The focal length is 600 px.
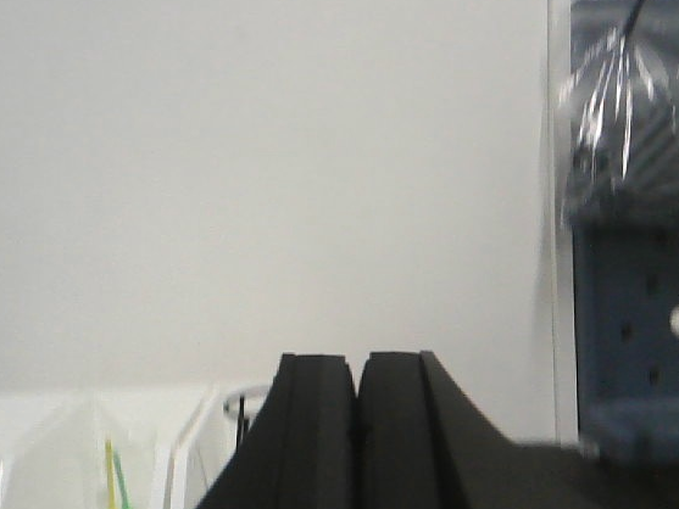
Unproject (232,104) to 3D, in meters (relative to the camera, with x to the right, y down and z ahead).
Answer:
(-0.139, -0.195, 0.777)

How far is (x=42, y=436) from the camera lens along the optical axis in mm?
632

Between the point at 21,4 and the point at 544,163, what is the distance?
2.298 feet

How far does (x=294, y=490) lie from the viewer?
0.247 feet

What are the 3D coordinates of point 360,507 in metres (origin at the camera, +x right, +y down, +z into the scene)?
(0.003, 0.031, 0.074)

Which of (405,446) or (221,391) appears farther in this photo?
(221,391)

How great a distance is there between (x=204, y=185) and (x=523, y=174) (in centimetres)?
42.0

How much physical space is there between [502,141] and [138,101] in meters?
0.476

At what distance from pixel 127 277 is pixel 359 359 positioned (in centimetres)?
32.2

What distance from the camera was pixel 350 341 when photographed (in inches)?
31.69

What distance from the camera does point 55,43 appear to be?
768 mm

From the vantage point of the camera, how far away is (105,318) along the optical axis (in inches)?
31.51

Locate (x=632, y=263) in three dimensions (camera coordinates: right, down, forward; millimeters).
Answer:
(375, 12, 765)

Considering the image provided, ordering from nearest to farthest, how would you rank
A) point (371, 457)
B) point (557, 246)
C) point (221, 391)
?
point (371, 457) < point (221, 391) < point (557, 246)

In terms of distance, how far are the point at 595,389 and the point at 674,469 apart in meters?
0.124

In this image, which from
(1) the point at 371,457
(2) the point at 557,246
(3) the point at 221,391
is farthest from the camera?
(2) the point at 557,246

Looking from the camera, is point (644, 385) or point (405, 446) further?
point (644, 385)

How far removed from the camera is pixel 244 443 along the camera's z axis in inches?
3.37

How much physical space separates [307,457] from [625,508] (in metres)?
0.662

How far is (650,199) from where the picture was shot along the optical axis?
693 mm

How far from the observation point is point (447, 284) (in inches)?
31.46

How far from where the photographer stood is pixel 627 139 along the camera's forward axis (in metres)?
0.701
